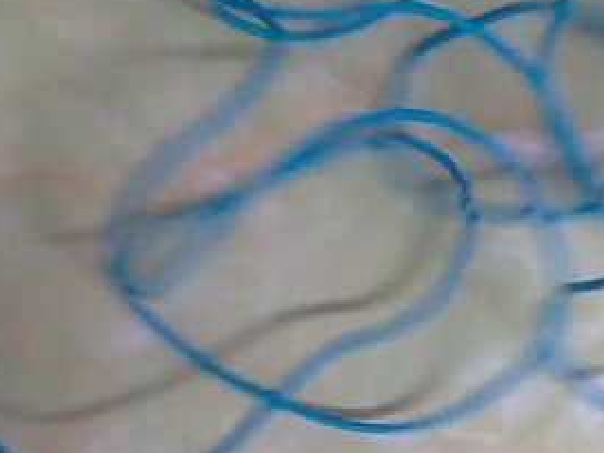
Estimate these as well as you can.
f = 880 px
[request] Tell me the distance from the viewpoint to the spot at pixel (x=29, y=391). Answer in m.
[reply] The depth is 0.150 m.
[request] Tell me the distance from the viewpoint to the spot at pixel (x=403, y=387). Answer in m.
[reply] The depth is 0.175 m.
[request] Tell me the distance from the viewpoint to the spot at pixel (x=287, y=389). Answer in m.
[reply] The depth is 0.167 m.
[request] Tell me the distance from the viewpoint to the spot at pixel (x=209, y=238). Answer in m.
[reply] The depth is 0.166 m.
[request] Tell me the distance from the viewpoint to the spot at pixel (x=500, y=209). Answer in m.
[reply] The depth is 0.189 m.
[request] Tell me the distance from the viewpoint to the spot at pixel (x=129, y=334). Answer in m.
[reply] The depth is 0.158 m.
